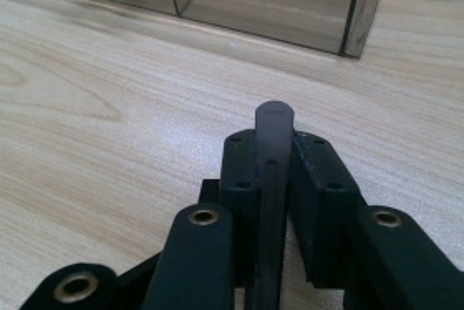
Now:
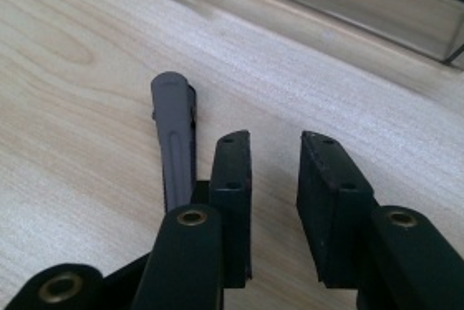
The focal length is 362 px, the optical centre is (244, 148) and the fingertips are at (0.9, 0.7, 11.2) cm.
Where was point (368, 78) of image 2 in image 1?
[273, 73]
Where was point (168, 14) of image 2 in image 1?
[95, 42]
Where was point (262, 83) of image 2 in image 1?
[182, 88]
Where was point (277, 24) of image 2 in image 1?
[190, 40]
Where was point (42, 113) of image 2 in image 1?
out of view
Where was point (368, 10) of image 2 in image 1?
[270, 23]
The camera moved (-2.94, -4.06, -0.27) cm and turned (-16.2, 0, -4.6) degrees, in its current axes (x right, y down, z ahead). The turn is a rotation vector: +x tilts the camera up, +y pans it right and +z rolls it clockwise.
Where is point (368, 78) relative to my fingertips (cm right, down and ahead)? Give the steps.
Match in image 1: (273, 73)
Lens distortion: small
With the camera's turn undone = (273, 73) rotated by (16.2, 0, 4.6) degrees = (287, -41)
Disparity in y = -41 - 78 = -119 px
Pixels from centre = -41 - 148 = -189 px
Depth = (focal length · move down - pixels from centre · move ahead) / disparity = (362 · (-4.06) - (-189) · (-0.27)) / (-119) = (-1469.72 - 51.03) / (-119) = -1520.75 / (-119) = 12.8 cm
Right of the camera = (x - centre x) · depth / focal length = (368 - 244) · 12.8 / 362 = 4.4 cm
Down from the camera = (y - centre y) · depth / focal length = (78 - 148) · 12.8 / 362 = -2.5 cm
Offset = (right, down, depth) - fingertips = (4.4, -2.5, 12.8) - (0.9, 0.7, 11.2) = (3.5, -3.2, 1.6) cm
Would closing now pinch that exact spot? no
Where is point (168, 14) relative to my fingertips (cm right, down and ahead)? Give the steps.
Match in image 1: (95, 42)
Lens distortion: small
With the camera's turn undone = (95, 42) rotated by (16.2, 0, 4.6) degrees = (88, -97)
Disparity in y = -97 - 14 = -111 px
Pixels from centre = -97 - 148 = -245 px
Depth = (focal length · move down - pixels from centre · move ahead) / disparity = (362 · (-4.06) - (-245) · (-0.27)) / (-111) = (-1469.72 - 66.15) / (-111) = -1535.87 / (-111) = 13.8 cm
Right of the camera = (x - centre x) · depth / focal length = (168 - 244) · 13.8 / 362 = -2.9 cm
Down from the camera = (y - centre y) · depth / focal length = (14 - 148) · 13.8 / 362 = -5.1 cm
Offset = (right, down, depth) - fingertips = (-2.9, -5.1, 13.8) - (0.9, 0.7, 11.2) = (-3.8, -5.8, 2.6) cm
Would closing now pinch that exact spot? no
